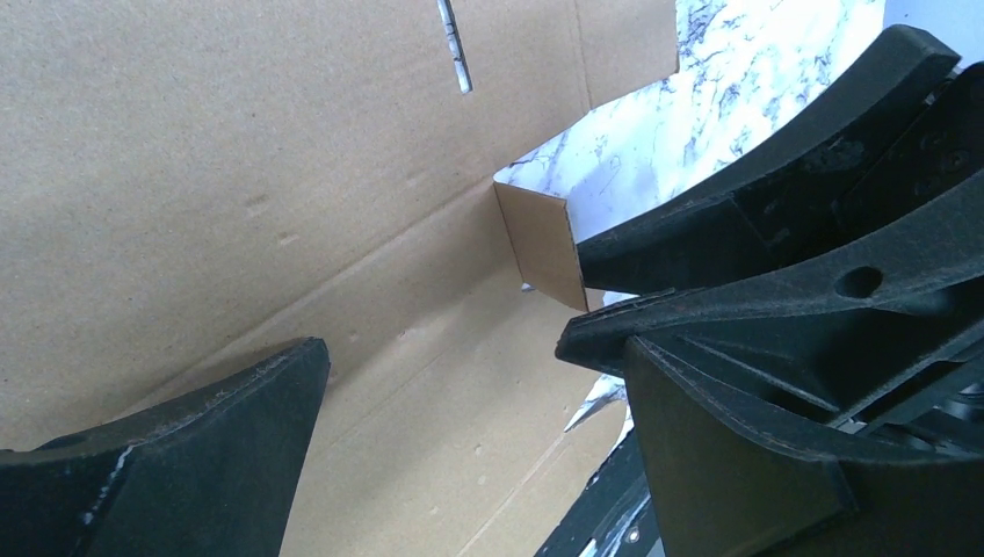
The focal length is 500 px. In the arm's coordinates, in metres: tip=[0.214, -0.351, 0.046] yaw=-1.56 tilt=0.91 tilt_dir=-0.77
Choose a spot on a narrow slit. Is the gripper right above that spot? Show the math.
Narrow slit: at (453, 31)
Spot straight below the gripper: (409, 319)
Error right in the picture ≈ 0.019 m
Error up in the picture ≈ 0.092 m
Picture right, in the arm's axes = (cos(yaw), sin(yaw)) = (cos(-1.56), sin(-1.56)) = (0.011, -1.000)
Picture up, in the arm's axes = (-sin(yaw), cos(yaw)) = (1.000, 0.011)
Move = error right × picture right + error up × picture up = 0.019 × (0.011, -1.000) + 0.092 × (1.000, 0.011) = (0.092, -0.018) m
Target = tip + move = (0.214, -0.351) + (0.092, -0.018) = (0.306, -0.369) m
Distance to move = √(0.092² + (-0.018)²) = 0.094 m
Lined up (within 0.02 m)? 0.094 ≥ 0.02, so no
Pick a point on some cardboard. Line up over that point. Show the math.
Cardboard: at (254, 153)
Spot straight below the gripper: (409, 319)
Error right in the picture ≈ -0.045 m
Error up in the picture ≈ 0.055 m
Picture right, in the arm's axes = (cos(yaw), sin(yaw)) = (cos(-1.56), sin(-1.56)) = (0.011, -1.000)
Picture up, in the arm's axes = (-sin(yaw), cos(yaw)) = (1.000, 0.011)
Move = error right × picture right + error up × picture up = -0.045 × (0.011, -1.000) + 0.055 × (1.000, 0.011) = (0.055, 0.046) m
Target = tip + move = (0.214, -0.351) + (0.055, 0.046) = (0.269, -0.305) m
Distance to move = √(0.055² + 0.046²) = 0.072 m
Already lined up (within 0.02 m)? 0.072 ≥ 0.02, so no
